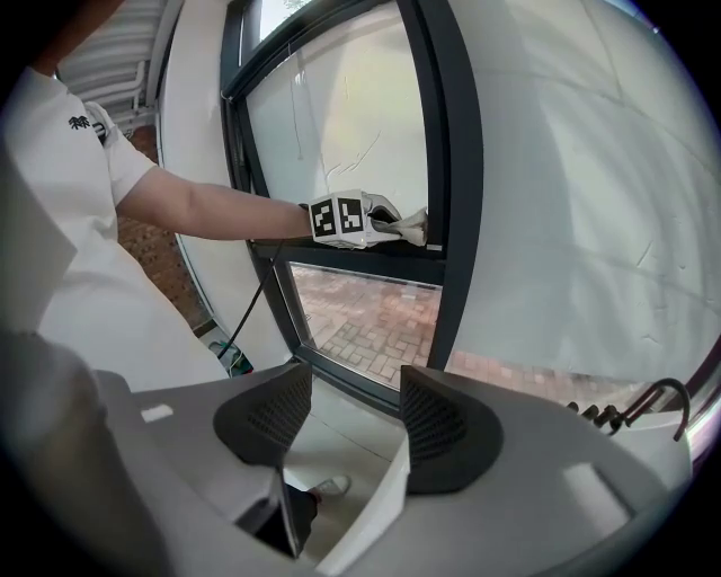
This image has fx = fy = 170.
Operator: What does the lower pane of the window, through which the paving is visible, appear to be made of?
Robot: Transparent glass
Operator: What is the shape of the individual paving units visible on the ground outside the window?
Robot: The paving units are rectangular.
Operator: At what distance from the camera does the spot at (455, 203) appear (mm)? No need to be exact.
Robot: It's about 268 mm away.
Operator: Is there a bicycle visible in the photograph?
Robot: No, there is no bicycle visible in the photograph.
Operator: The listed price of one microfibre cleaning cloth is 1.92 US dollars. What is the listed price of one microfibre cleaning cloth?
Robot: The listed price of one microfibre cleaning cloth is 1.92 US dollars.
